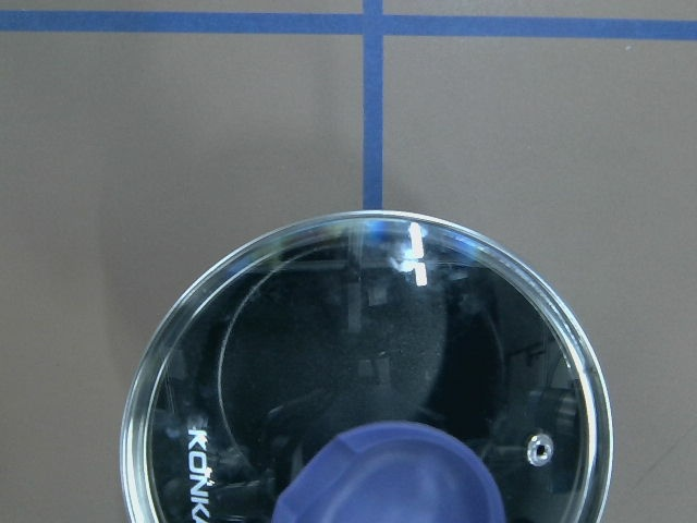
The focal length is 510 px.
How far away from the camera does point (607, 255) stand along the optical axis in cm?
27.2

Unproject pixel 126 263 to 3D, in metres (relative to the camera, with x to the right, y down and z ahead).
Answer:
(-0.114, 0.000, 0.260)

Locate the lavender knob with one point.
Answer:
(388, 484)

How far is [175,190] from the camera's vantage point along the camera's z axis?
25.9 cm

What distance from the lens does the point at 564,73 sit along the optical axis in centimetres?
26.3

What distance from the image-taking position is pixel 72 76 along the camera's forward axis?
0.25 meters

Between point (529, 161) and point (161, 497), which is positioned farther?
point (529, 161)

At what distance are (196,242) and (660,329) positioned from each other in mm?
254

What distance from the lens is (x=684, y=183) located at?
0.887ft

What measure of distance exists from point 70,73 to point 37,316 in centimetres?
12.4

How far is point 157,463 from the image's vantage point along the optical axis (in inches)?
8.06

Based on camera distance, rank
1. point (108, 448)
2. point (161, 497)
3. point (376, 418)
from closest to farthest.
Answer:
point (161, 497) < point (376, 418) < point (108, 448)

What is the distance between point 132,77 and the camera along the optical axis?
9.96 inches

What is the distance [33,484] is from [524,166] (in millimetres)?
310

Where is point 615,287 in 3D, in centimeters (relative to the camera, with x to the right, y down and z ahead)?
(14.5, 1.3, 27.3)

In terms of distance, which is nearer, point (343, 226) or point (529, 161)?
point (343, 226)

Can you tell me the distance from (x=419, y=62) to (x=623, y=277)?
15.8 centimetres

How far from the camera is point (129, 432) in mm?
195
